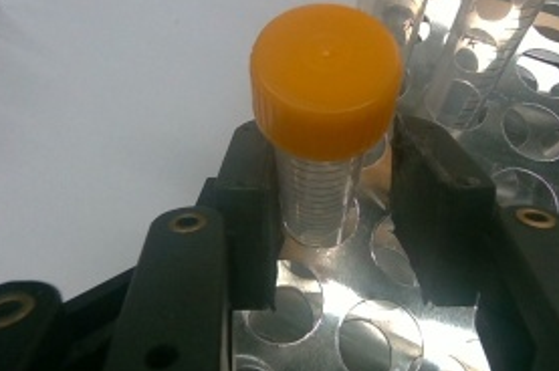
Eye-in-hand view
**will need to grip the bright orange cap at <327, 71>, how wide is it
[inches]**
0.7 inches

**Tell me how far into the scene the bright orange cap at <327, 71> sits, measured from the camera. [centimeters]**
5.1 centimeters

